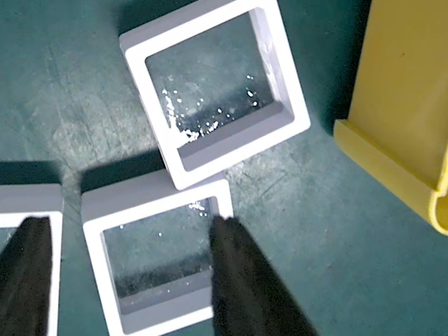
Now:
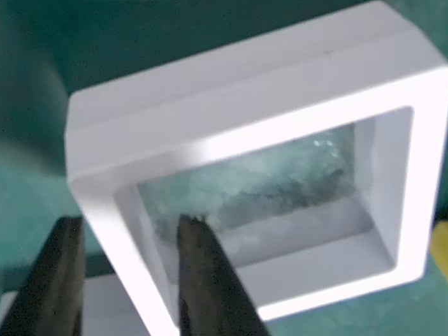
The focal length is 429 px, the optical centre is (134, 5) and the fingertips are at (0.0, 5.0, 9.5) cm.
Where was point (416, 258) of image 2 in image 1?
[303, 111]
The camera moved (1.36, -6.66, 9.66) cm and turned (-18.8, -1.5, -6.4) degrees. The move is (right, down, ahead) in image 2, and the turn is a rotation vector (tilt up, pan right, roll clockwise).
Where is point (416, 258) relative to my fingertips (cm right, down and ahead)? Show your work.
Same point in image 1: (303, 111)
Lens distortion: small
Without the rotation = (303, 111) rotated by (18.8, 1.5, 6.4) degrees = (306, -13)
Disparity in y = -13 - 258 = -271 px
Pixels from centre = -13 - 5 = -18 px
Depth = (focal length * move down - pixels from centre * move ahead) / disparity = (429 * (-6.66) - (-18) * 9.66) / (-271) = (-2857.14 - (-173.88)) / (-271) = -2683.26 / (-271) = 9.9 cm
Right of the camera: about 6.6 cm
Down from the camera: about 5.5 cm
From the fingertips = (right, down, depth) - fingertips = (6.6, 5.5, 9.9) - (0.0, 5.0, 9.5) = (6.6, 0.5, 0.4) cm
Between the fingers? no
